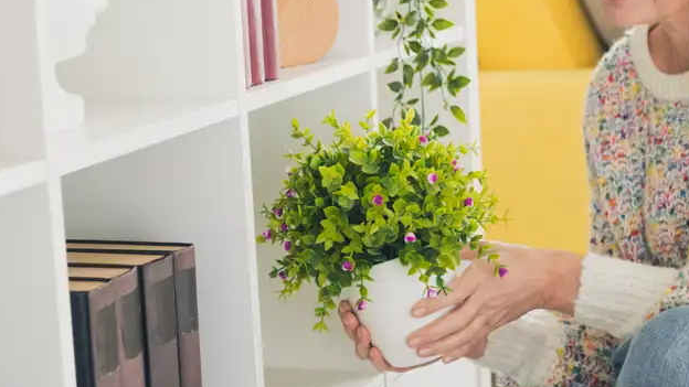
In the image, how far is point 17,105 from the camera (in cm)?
109

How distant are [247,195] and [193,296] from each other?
0.12m

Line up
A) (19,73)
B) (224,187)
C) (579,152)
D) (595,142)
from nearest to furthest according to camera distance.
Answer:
(19,73), (224,187), (595,142), (579,152)

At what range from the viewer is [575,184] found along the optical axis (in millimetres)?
2842

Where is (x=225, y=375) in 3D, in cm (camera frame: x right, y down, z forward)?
(-12, 18, 145)

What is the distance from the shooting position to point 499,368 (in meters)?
1.69

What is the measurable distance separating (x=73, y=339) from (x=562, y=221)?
5.92ft

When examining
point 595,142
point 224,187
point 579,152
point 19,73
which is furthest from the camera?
point 579,152

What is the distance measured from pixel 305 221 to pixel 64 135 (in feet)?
1.01

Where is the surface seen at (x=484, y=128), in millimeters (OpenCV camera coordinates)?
(274, -128, 2902)

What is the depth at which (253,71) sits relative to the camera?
59.8 inches

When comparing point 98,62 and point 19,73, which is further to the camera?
point 98,62

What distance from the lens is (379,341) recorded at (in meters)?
1.50

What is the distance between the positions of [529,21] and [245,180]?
75.2 inches

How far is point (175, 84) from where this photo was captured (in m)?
1.42

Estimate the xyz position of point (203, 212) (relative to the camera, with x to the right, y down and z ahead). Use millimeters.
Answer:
(-136, 18, 1427)

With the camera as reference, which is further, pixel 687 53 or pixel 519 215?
pixel 519 215

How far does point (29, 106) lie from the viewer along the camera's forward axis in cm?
109

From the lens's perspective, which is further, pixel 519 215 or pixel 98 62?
pixel 519 215

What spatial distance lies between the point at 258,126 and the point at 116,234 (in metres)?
0.38

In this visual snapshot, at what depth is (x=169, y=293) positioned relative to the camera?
1.32m

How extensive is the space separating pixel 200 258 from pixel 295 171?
130mm

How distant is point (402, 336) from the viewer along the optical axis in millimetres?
1492
